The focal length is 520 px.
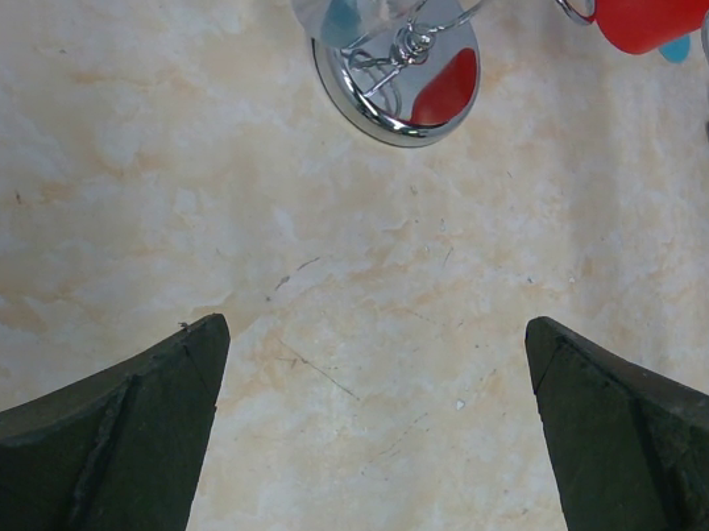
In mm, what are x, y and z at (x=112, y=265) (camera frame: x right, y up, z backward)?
(-144, 0, -312)

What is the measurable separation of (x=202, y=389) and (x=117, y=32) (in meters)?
0.283

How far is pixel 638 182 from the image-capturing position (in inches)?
21.13

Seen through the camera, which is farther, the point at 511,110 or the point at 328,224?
the point at 511,110

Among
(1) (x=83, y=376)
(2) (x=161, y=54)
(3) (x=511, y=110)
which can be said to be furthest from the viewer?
(3) (x=511, y=110)

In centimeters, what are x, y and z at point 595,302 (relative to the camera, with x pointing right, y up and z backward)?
(23.5, -3.6, -49.2)

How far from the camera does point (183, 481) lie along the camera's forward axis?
119mm

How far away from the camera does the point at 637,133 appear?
544 millimetres

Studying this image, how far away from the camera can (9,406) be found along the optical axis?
0.284 meters

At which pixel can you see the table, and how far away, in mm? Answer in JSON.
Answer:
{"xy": [368, 276], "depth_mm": 386}

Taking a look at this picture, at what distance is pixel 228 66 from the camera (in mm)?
353

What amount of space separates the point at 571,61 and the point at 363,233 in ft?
0.996

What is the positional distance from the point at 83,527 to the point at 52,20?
1.064ft

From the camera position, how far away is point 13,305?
289mm

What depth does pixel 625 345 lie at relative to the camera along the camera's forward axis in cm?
50.7

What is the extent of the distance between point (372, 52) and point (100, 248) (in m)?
0.233

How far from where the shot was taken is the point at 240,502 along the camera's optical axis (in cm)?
33.2

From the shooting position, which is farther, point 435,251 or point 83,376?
point 435,251
